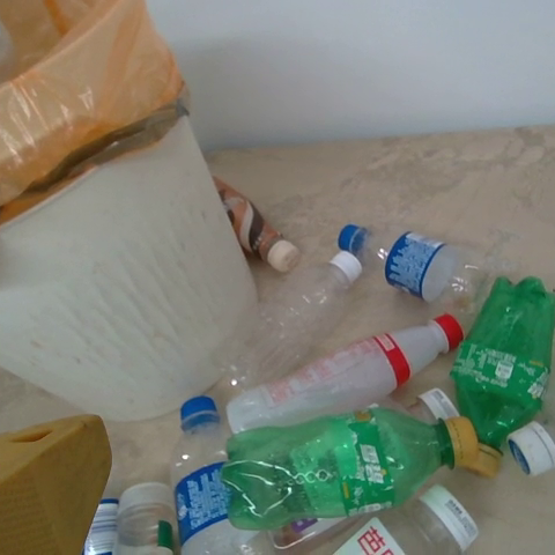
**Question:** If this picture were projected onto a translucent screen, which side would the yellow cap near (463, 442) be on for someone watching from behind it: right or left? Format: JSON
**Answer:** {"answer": "left"}

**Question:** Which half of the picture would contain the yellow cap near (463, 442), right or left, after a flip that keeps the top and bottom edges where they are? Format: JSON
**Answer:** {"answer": "left"}

